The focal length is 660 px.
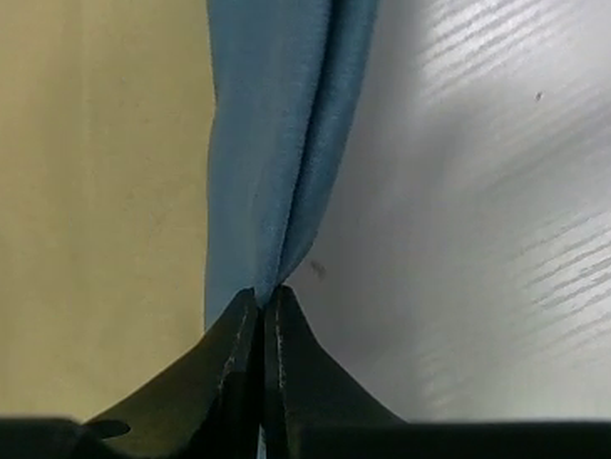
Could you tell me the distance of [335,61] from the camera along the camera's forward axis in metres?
0.16

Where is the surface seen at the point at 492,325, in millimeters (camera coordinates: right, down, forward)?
(56, 29, 199)

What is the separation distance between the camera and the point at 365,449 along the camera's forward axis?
0.03 m

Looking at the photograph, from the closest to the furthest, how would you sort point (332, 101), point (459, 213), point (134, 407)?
1. point (134, 407)
2. point (332, 101)
3. point (459, 213)

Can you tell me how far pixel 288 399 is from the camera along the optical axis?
84 millimetres

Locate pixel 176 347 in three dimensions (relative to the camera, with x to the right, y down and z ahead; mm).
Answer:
(-43, 40, 222)

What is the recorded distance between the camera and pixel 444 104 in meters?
0.19

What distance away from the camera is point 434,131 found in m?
0.19

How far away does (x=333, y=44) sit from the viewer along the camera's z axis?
0.16m

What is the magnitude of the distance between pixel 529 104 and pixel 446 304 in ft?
0.21

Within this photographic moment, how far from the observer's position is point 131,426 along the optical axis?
0.240 ft

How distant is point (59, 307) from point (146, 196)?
54 mm

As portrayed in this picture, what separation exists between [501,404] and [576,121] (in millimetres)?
87

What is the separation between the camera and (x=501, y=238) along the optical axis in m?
0.19

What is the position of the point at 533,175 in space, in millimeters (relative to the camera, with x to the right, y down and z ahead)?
(64, -15, 187)

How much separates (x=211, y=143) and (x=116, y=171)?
35 mm

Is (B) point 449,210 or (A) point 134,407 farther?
(B) point 449,210

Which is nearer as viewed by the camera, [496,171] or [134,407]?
[134,407]

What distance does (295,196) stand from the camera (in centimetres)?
15.2

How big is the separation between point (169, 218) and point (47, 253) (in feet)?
0.16

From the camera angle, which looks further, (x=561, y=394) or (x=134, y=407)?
(x=561, y=394)

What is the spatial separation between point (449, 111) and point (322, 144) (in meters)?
0.05

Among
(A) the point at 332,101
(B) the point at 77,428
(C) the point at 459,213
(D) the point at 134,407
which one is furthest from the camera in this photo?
(C) the point at 459,213
